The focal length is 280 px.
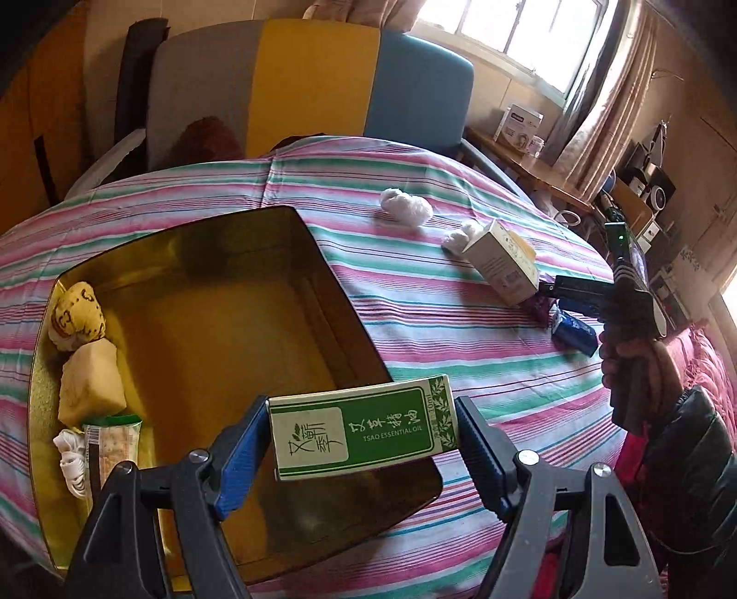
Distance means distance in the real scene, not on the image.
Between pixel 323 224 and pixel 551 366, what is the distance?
333 millimetres

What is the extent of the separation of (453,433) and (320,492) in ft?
0.40

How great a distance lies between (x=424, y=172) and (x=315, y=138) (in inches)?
8.70

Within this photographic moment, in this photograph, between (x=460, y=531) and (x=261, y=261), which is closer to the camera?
(x=460, y=531)

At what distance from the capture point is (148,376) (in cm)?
18.2

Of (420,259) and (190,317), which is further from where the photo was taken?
(420,259)

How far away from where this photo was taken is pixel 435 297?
0.30 metres

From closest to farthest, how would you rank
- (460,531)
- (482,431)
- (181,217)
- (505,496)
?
1. (505,496)
2. (482,431)
3. (460,531)
4. (181,217)

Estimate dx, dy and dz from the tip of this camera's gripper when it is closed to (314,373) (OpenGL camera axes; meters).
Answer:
(-0.037, -0.007, -0.089)

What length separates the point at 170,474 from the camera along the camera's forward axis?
0.204 ft

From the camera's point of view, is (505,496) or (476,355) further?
(476,355)

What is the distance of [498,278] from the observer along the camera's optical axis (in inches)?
12.57

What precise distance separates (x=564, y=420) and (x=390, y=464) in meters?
0.27

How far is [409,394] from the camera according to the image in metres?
0.10

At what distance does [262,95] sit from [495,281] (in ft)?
2.78

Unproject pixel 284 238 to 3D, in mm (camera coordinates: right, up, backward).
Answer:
(-79, 85, -274)

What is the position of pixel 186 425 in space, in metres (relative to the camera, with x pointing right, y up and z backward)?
(-0.131, -0.077, -0.171)

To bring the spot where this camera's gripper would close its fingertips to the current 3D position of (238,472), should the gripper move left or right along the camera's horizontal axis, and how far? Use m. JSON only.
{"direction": "left", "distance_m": 0.039}

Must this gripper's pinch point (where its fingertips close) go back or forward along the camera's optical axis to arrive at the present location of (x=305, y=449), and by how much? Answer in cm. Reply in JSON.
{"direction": "back", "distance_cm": 4.1}

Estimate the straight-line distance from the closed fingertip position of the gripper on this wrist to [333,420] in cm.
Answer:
3.7

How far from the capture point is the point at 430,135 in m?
0.82

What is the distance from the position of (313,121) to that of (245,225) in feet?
2.35

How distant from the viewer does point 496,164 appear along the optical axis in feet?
3.06

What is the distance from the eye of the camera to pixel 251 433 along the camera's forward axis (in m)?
0.09

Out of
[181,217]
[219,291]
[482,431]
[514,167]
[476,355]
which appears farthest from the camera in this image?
[514,167]

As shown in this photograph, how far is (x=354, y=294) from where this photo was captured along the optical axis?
10.84 inches

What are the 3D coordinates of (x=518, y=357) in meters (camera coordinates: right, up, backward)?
(0.176, -0.041, -0.283)
